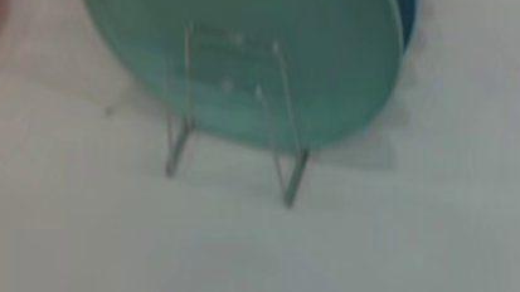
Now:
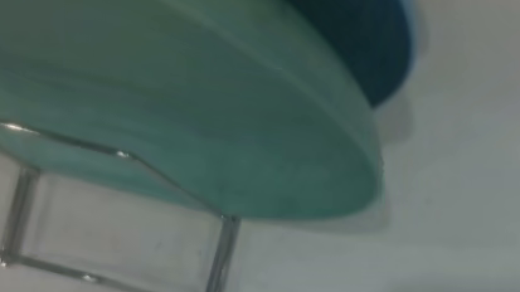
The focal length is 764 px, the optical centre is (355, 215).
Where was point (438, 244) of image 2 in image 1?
[429, 174]
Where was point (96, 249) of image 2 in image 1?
[222, 170]
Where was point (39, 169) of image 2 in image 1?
[193, 124]
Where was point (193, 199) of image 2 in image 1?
[286, 130]
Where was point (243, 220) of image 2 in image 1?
[311, 153]
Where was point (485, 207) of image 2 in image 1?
[456, 156]
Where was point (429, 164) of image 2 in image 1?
[422, 134]
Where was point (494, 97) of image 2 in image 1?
[459, 104]
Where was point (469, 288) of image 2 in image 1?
[448, 196]
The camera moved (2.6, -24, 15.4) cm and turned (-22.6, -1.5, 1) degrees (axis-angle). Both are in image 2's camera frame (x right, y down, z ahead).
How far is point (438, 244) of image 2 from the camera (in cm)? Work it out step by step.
In image 1: (429, 174)
Lens distortion: small
Corrected for the turn = (429, 174) rotated by (22.6, 1.5, -1) degrees = (455, -155)
Disparity in y = -155 - 244 = -399 px
Pixels from centre = -155 - 215 = -370 px
Depth = (focal length * move down - pixels from centre * move ahead) / disparity = (764 * (-24) - (-370) * 15.4) / (-399) = (-18336 - (-5698)) / (-399) = -12638 / (-399) = 31.7 cm
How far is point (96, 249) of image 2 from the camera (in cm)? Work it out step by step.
In image 1: (222, 170)
Lens distortion: small
Corrected for the turn = (222, 170) rotated by (22.6, 1.5, -1) degrees = (226, -154)
Disparity in y = -154 - 249 = -403 px
Pixels from centre = -154 - 215 = -369 px
Depth = (focal length * move down - pixels from centre * move ahead) / disparity = (764 * (-24) - (-369) * 15.4) / (-403) = (-18336 - (-5682.6)) / (-403) = -12653.4 / (-403) = 31.4 cm
